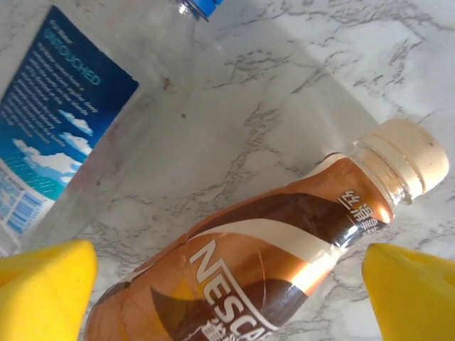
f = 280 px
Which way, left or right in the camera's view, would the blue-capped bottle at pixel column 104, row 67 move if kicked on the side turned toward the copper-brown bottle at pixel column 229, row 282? left
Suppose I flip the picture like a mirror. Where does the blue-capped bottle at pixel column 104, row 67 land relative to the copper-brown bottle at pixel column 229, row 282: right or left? right
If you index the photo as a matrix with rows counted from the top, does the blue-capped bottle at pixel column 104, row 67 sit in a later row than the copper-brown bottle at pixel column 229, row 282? no
